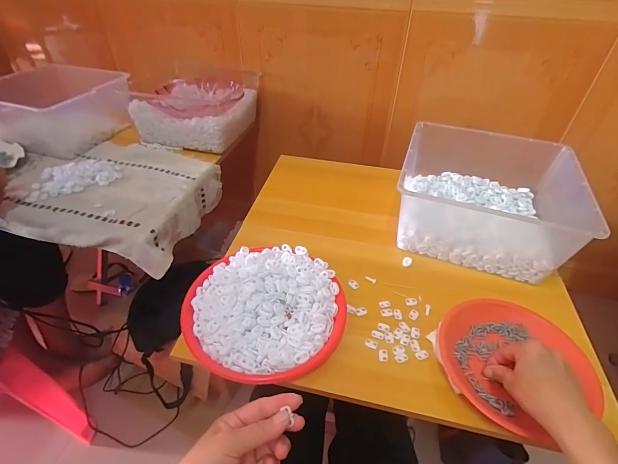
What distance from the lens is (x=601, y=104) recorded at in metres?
0.819

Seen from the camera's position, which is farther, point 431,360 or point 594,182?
point 594,182

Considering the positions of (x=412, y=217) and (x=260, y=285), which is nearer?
(x=260, y=285)

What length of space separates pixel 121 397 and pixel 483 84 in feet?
3.931

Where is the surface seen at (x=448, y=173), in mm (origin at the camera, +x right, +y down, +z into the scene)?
(312, -131, 767)

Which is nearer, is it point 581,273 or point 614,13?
point 614,13

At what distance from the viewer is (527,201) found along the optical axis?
718 mm

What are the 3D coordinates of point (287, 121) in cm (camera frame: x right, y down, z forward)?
(-6.6, -33.6, 103.6)

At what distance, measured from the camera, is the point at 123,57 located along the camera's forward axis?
1003 mm

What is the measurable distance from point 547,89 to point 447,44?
261 millimetres

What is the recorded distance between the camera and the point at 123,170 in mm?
775

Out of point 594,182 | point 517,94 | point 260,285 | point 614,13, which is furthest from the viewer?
point 594,182

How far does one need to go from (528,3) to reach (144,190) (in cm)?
92.1

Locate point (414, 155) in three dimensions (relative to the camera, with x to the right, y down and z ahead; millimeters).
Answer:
(232, -169, 755)

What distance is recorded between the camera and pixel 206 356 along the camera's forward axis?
0.451m

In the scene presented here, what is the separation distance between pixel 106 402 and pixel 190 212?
21.52 inches

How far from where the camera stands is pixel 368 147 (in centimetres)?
101.6

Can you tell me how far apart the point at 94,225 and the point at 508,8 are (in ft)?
3.189

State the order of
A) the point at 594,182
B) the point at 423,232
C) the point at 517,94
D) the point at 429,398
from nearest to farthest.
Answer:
the point at 429,398 → the point at 423,232 → the point at 517,94 → the point at 594,182

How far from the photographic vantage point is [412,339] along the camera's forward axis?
506mm

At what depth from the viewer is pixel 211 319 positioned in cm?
47.8

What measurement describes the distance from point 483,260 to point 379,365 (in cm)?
27.4

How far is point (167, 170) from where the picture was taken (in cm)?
79.6
